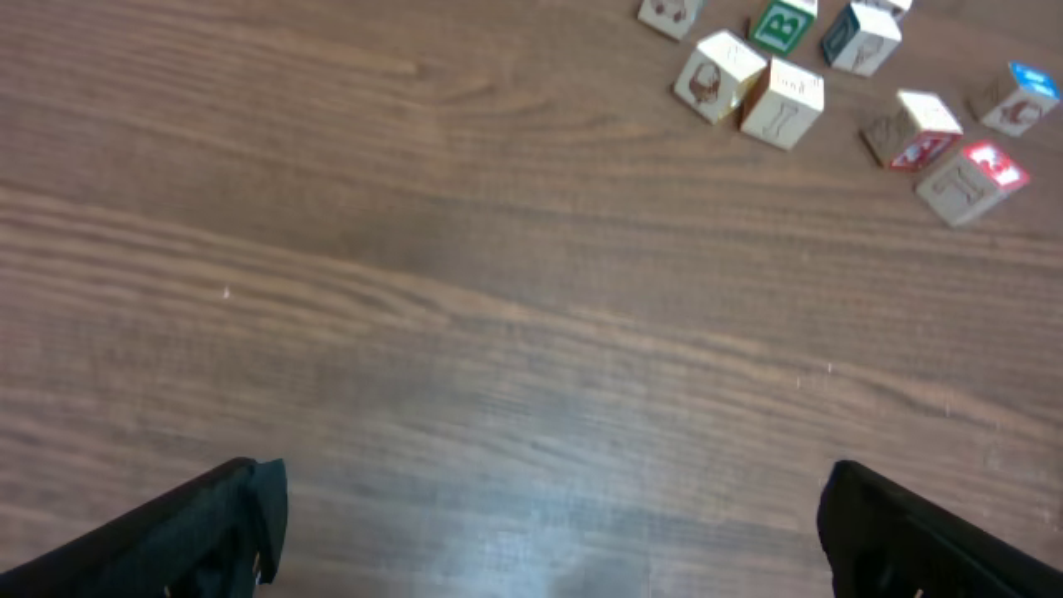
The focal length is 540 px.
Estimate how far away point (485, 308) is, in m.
0.199
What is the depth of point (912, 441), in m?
0.213
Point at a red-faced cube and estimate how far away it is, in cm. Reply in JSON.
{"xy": [980, 175], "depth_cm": 27.8}
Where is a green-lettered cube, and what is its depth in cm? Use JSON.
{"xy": [766, 30], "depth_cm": 34.3}
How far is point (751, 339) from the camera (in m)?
0.221
